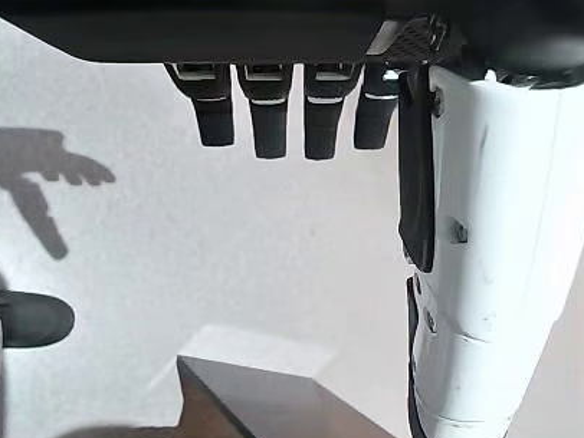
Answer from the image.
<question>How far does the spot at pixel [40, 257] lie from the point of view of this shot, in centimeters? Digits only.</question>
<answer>56.8</answer>
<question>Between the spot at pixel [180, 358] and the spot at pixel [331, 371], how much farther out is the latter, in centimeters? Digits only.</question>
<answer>16.3</answer>
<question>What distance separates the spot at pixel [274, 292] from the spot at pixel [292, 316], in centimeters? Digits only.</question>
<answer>5.6</answer>
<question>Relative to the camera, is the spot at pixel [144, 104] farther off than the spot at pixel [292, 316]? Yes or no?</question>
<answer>no</answer>
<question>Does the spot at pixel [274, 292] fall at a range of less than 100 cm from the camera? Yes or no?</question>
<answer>yes</answer>
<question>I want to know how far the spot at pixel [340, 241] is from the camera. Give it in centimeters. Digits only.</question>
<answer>86.2</answer>
